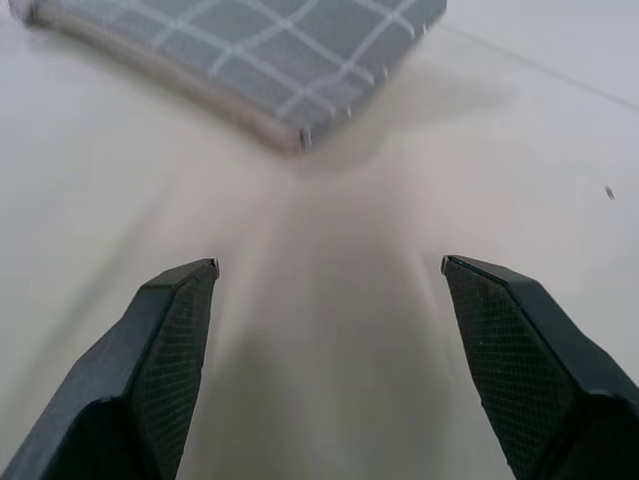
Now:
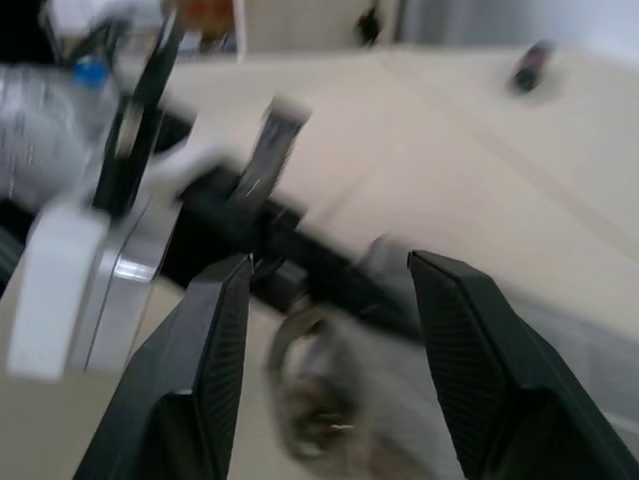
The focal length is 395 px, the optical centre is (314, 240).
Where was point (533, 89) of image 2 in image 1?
out of view
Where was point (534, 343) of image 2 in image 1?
on the gripper
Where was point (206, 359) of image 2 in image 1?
on the gripper
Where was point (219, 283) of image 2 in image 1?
on the gripper
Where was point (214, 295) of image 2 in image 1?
on the gripper
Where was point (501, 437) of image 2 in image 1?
on the gripper
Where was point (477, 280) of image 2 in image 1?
on the gripper
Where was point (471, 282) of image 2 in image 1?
on the gripper
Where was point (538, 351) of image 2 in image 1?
on the gripper
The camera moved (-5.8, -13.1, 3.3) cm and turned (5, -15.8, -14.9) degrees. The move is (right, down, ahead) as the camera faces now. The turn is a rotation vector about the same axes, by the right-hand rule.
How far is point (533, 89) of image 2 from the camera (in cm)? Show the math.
Match in image 1: out of view, so can't triangulate
Depth by eye ~ 54.3 cm
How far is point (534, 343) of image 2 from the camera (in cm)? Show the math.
Match in image 1: it moves with the camera, so can't triangulate
Depth by eye ~ 6.4 cm
